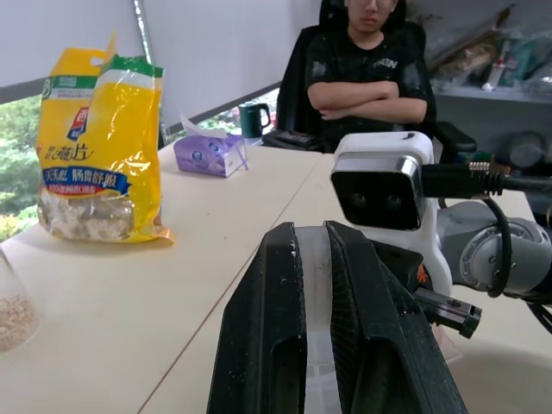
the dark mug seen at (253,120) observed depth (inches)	55.4
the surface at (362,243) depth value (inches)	3.2
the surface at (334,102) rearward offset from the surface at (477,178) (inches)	36.5
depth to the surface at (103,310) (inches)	14.4
